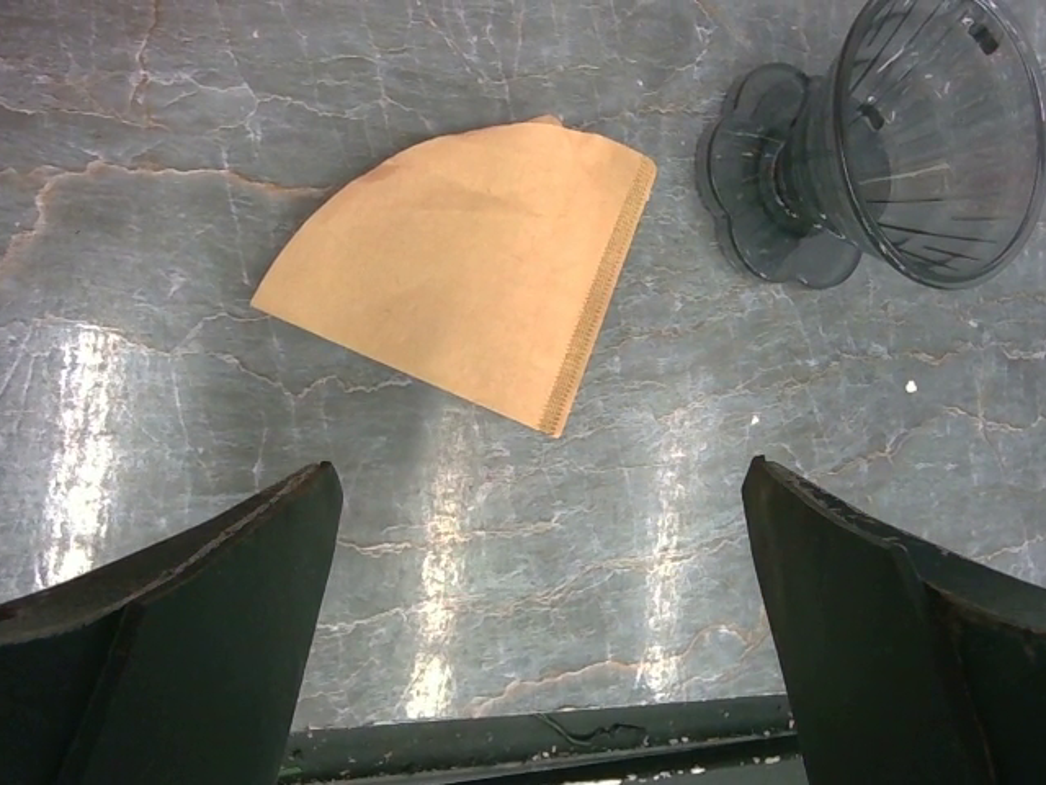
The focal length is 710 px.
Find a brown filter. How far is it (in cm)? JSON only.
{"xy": [468, 287], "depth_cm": 25.1}
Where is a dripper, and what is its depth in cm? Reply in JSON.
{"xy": [909, 139], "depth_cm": 28.3}
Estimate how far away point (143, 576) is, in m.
0.087
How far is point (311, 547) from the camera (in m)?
0.131
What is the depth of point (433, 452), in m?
0.253
